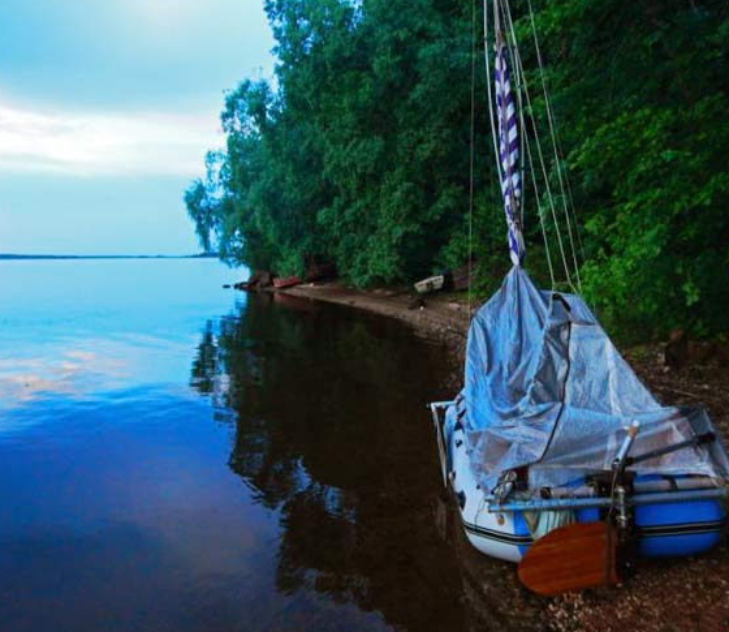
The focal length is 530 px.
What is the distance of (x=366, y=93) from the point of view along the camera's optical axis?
28.2 metres

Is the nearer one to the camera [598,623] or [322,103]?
[598,623]

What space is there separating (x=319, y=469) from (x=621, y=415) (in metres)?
5.40

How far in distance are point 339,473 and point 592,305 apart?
21.3 feet

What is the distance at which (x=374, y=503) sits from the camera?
8087 millimetres

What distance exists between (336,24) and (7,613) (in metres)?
32.1

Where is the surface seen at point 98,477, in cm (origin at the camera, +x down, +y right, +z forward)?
(294, -486, 937)

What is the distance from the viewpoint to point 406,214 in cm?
2923

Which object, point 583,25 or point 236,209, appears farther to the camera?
point 236,209

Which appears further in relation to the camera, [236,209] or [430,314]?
[236,209]

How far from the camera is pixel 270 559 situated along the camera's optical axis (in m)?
6.67

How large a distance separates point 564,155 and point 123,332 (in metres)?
22.0

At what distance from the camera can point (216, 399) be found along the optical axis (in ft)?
47.0

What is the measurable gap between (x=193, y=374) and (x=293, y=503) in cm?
1026

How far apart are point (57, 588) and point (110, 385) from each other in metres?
10.7

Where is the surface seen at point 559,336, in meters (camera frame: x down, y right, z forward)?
(0.27, 2.48, 6.81)

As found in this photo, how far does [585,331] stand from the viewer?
22.2ft

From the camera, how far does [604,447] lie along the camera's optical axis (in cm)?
562

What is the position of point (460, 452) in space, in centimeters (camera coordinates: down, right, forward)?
(187, 130, 721)

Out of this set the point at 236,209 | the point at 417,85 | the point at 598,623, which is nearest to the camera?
the point at 598,623

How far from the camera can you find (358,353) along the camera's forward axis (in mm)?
20186

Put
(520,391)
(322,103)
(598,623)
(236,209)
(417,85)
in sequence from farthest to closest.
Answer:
(236,209) → (322,103) → (417,85) → (520,391) → (598,623)

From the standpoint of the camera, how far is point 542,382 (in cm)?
658
